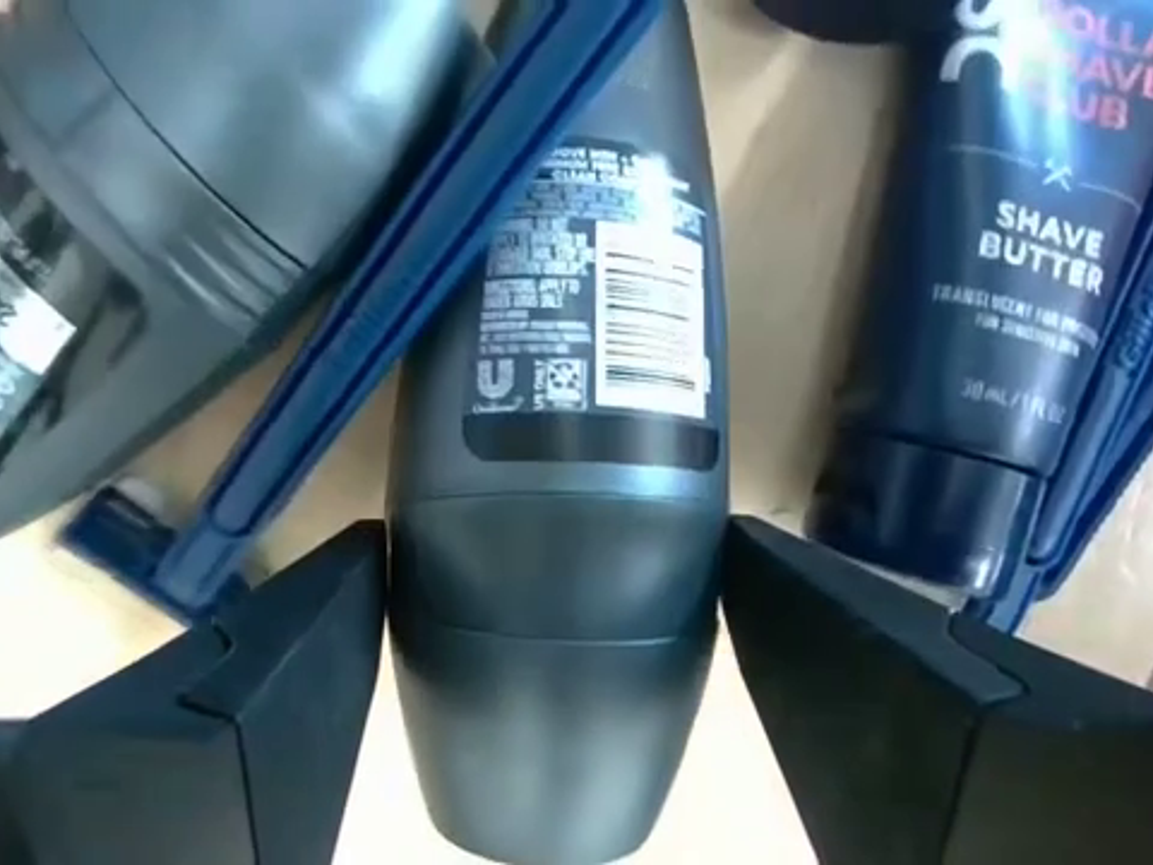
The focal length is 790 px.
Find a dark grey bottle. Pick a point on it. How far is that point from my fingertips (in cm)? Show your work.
Where the fingertips would meet: at (571, 566), depth ≈ 10.9 cm
Dark grey bottle: at (560, 452), depth ≈ 8.9 cm
Forward = object depth − fingertip depth = 8.9 − 10.9 = -2.0 cm
Right of the fingertips ≈ -0.3 cm
Down from the fingertips ≈ -1.6 cm
Total distance = √(forward² + right² + down²) = √((-2.0)² + (-0.3)² + (-1.6)²) = 2.6 cm
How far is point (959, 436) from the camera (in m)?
0.107
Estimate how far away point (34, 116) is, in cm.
8.1
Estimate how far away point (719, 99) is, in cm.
11.9
